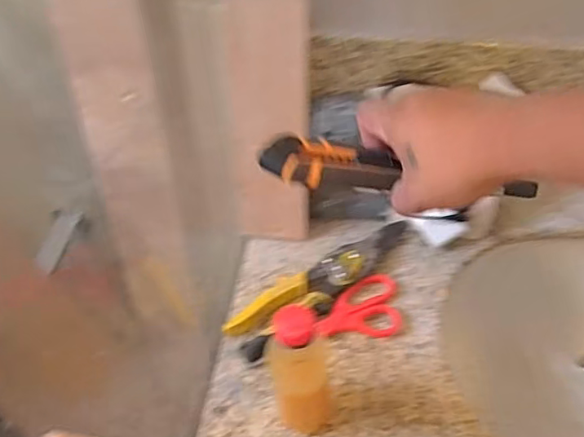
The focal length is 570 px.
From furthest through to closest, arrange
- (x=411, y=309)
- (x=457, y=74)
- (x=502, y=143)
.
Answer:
(x=457, y=74), (x=411, y=309), (x=502, y=143)

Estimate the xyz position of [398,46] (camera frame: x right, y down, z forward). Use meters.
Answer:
(0.127, -0.206, 0.675)

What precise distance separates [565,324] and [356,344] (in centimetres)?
38.5

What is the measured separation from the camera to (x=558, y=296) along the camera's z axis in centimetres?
80.3

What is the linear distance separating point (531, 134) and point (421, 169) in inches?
2.80

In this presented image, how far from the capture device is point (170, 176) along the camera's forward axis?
2.310 ft

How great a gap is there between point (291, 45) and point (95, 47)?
220 millimetres

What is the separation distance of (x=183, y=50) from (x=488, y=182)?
442mm

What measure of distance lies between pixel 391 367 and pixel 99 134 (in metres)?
0.425

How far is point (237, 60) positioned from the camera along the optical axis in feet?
1.925

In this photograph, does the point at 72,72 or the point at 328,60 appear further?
the point at 328,60

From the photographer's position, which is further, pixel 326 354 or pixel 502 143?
pixel 326 354

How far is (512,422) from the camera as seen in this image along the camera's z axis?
0.751 metres

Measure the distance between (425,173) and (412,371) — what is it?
286 mm

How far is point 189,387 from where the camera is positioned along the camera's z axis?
0.795 meters

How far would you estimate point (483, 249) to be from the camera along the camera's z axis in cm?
66.5

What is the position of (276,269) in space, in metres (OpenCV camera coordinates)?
(-0.017, 0.059, 0.656)

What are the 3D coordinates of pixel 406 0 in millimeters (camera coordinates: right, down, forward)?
(130, -247, 641)

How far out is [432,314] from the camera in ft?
1.999

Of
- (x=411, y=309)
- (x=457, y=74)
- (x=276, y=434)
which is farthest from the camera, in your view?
(x=457, y=74)

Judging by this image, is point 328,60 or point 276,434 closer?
point 276,434

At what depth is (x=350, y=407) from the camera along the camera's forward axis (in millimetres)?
550

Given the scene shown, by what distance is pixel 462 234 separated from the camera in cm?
63.8
